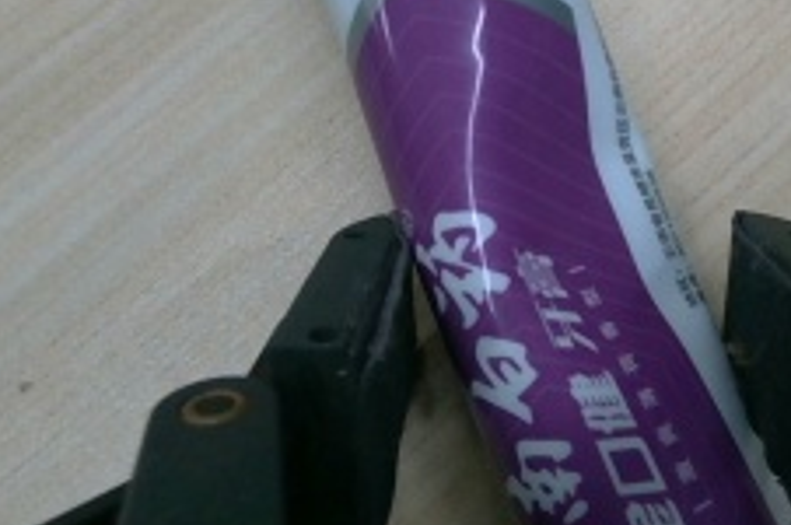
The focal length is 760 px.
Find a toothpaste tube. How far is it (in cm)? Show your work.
Location: (575, 316)
Opposite edges: (419, 259), (648, 174)
Size in the image = sqrt((648 - 419)**2 + (259 - 174)**2) = 244 px
True size ~ 2.7 cm
Distance from the camera = focal length * true size / size in the image = 760 * 2.7 / 244 = 8.4 cm
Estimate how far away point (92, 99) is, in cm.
11.4
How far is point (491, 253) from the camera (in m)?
0.080
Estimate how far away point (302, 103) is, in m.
0.114
